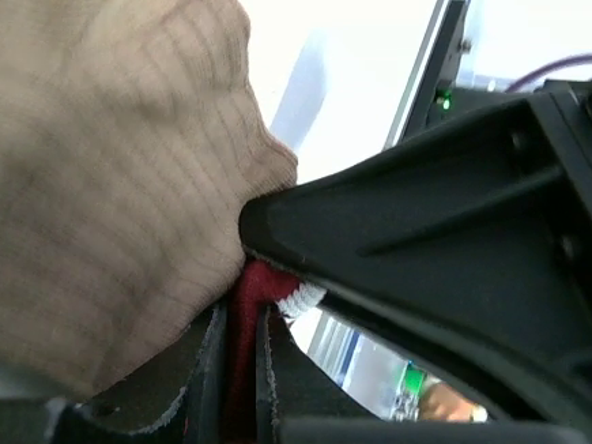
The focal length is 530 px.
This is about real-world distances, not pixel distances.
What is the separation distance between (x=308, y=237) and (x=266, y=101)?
0.044 meters

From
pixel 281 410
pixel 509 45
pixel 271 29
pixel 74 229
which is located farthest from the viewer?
pixel 509 45

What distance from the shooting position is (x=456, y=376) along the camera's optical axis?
13.8 cm

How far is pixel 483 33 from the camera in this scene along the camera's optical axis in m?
0.650

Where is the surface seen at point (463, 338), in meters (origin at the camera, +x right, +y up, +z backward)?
(0.037, -0.026, -0.117)

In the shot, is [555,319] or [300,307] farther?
[300,307]

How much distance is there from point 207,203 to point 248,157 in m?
0.019

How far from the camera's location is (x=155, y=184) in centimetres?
11.3

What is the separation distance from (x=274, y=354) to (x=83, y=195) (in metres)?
0.046

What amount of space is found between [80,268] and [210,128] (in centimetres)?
4.6

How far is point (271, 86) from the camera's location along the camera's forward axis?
0.511 ft

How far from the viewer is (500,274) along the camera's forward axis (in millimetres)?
124

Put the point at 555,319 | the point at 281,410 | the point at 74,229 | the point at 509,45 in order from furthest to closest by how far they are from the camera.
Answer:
the point at 509,45, the point at 555,319, the point at 74,229, the point at 281,410

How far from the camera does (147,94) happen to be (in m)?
0.103

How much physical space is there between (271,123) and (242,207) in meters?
0.031

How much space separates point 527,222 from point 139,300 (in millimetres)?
93

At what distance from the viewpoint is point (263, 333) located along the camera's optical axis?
114 millimetres

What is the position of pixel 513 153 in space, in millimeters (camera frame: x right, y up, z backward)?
(55, 17, -138)

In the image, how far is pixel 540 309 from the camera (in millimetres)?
119

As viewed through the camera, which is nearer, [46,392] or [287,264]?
[46,392]

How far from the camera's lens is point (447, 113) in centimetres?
36.3

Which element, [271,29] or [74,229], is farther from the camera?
[271,29]

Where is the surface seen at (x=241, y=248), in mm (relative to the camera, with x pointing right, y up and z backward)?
(-15, -7, -145)
